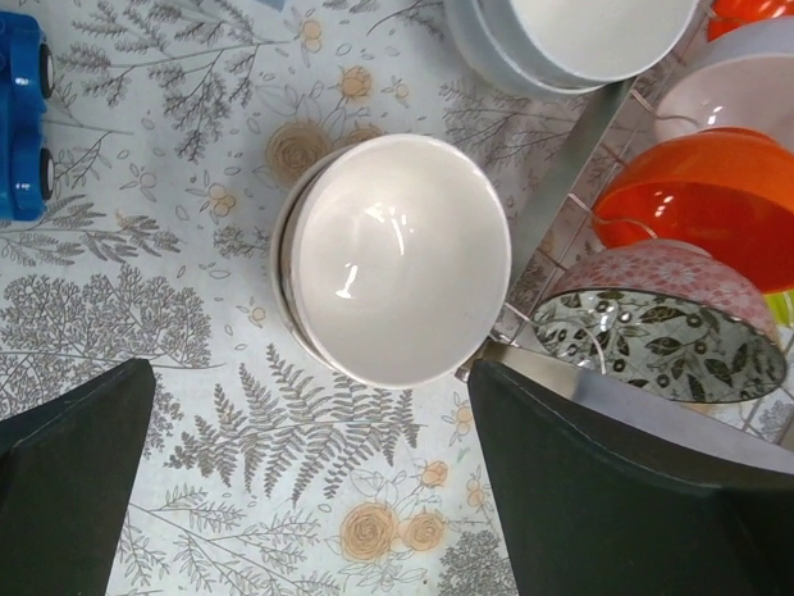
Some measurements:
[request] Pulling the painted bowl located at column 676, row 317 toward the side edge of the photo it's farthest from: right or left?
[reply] left
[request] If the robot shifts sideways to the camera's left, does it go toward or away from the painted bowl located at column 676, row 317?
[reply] away from
